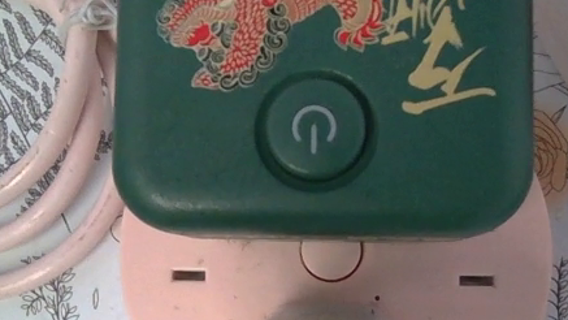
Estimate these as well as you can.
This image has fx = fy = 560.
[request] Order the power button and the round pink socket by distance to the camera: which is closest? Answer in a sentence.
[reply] The power button and the round pink socket differ in depth, and the closer of them is the power button.
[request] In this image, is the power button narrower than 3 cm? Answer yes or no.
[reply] Yes.
